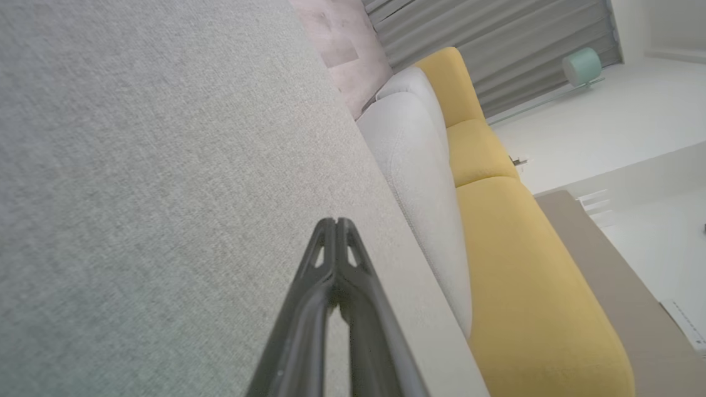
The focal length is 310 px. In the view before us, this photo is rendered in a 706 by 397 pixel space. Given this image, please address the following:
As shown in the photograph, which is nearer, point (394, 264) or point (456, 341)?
point (394, 264)

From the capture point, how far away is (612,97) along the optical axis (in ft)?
8.27

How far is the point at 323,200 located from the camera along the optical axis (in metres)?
0.25

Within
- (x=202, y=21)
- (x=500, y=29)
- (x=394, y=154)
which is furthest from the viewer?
(x=500, y=29)

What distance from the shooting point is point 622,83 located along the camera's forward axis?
267.6 cm

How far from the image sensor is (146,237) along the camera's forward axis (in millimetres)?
122

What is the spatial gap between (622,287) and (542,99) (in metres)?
2.68

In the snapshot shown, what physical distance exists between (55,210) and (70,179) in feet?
0.04

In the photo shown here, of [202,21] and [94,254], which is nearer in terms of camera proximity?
[94,254]

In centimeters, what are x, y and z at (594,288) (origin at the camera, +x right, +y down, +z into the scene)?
(92.0, 34.5, 118.1)

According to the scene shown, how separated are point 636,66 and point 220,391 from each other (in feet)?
13.29

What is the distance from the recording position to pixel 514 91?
3.44 metres

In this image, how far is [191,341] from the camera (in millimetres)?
124

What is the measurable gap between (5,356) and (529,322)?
99.4 centimetres

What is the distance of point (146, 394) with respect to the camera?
0.10m

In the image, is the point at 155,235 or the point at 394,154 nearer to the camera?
the point at 155,235

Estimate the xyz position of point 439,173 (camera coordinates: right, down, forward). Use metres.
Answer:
(0.287, -0.082, 1.043)

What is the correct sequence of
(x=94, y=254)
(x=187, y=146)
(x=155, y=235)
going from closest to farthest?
(x=94, y=254)
(x=155, y=235)
(x=187, y=146)

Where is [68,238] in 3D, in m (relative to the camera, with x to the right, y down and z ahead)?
(-0.101, 0.014, 0.099)

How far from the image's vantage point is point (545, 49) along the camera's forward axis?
10.472ft

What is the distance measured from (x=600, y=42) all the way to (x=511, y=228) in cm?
309.7

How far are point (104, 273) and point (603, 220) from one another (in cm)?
223.7

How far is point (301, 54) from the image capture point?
0.34m
